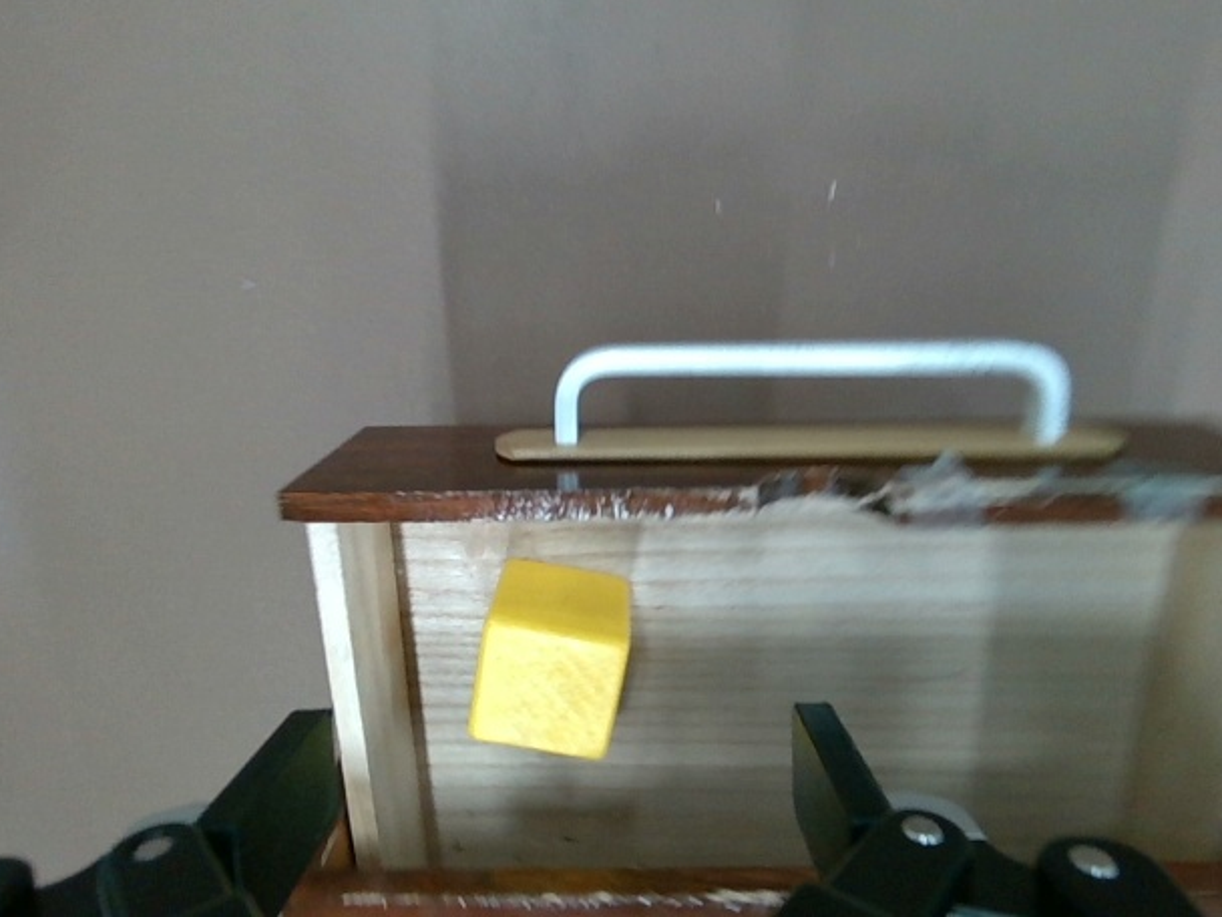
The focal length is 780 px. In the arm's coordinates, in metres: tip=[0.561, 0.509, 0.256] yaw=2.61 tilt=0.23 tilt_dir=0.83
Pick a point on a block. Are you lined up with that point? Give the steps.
Block: at (551, 660)
Going straight down, the gripper lands at: (613, 392)
Offset right in the image: about -0.015 m
Offset up in the image: about -0.046 m
Image right, in the arm's axes = (cos(yaw), sin(yaw)) = (cos(2.61), sin(2.61)) = (-0.862, 0.507)
Image up, in the arm's axes = (-sin(yaw), cos(yaw)) = (-0.507, -0.862)
Move = offset right * image right + offset up * image up = -0.015 * (-0.862, 0.507) + (-0.046) * (-0.507, -0.862) = (0.036, 0.032) m
Goal = tip + move = (0.561, 0.509) + (0.036, 0.032) = (0.597, 0.541) m
Length of the move = sqrt(0.036^2 + 0.032^2) = 0.048 m
Lined up (within 0.02 m)? 0.048 >= 0.02, so no
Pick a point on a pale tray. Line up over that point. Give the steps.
Pale tray: at (873, 616)
Going straight down, the gripper lands at: (613, 392)
Offset right in the image: about 0.106 m
Offset up in the image: about -0.058 m
Image right, in the arm's axes = (cos(yaw), sin(yaw)) = (cos(2.61), sin(2.61)) = (-0.862, 0.507)
Image up, in the arm's axes = (-sin(yaw), cos(yaw)) = (-0.507, -0.862)
Move = offset right * image right + offset up * image up = 0.106 * (-0.862, 0.507) + (-0.058) * (-0.507, -0.862) = (-0.062, 0.104) m
Goal = tip + move = (0.561, 0.509) + (-0.062, 0.104) = (0.499, 0.613) m
Length of the move = sqrt((-0.062)^2 + 0.104^2) = 0.121 m
Lined up before moving (within 0.02 m)? 0.121 >= 0.02, so no
